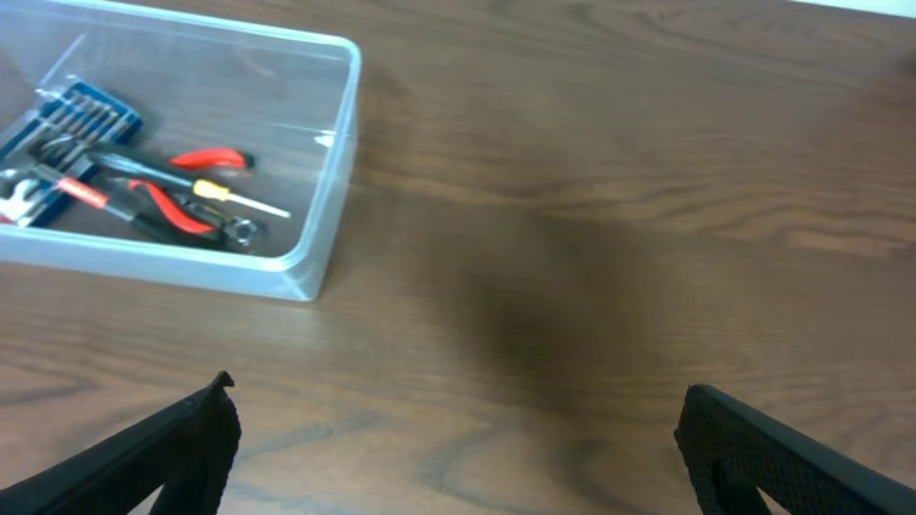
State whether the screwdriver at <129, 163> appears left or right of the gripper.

Left, judging by the image.

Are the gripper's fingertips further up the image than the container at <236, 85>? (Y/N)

N.

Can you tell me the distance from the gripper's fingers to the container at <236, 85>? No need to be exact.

38 centimeters in a straight line.

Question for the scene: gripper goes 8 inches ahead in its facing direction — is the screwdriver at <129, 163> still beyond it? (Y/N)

Y

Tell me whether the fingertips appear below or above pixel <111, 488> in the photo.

In the photo, the fingertips are above pixel <111, 488>.

